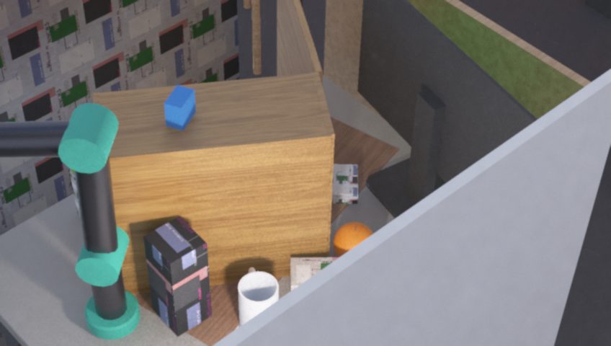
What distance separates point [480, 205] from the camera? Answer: 5.9 feet
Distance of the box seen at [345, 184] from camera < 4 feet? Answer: no
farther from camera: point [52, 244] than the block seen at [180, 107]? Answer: yes
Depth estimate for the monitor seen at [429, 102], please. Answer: 7.0 feet
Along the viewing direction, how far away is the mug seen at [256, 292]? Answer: 6.9 feet
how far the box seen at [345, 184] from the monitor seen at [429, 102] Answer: 1.0 feet
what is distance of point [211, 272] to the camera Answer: 7.1 feet
